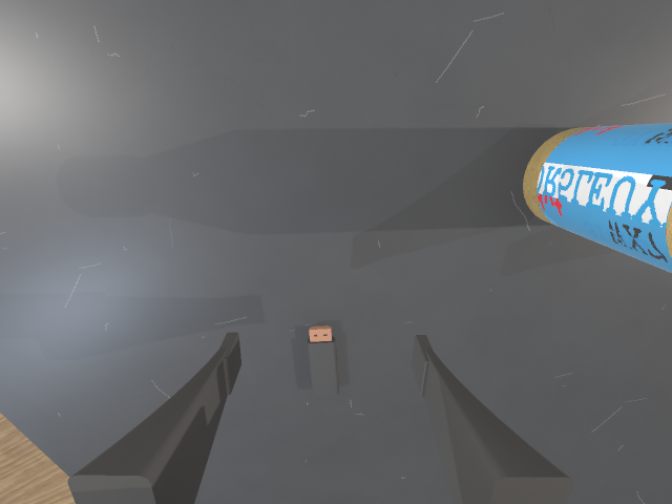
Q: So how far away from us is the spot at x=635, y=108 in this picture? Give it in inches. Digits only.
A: 7.1
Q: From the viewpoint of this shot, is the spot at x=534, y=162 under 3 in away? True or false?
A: False
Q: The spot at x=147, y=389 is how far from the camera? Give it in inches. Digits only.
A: 9.6
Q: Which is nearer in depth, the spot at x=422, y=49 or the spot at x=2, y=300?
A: spot at x=422, y=49
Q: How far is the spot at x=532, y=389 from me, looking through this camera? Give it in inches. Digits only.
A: 9.3
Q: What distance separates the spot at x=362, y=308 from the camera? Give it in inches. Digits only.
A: 8.6
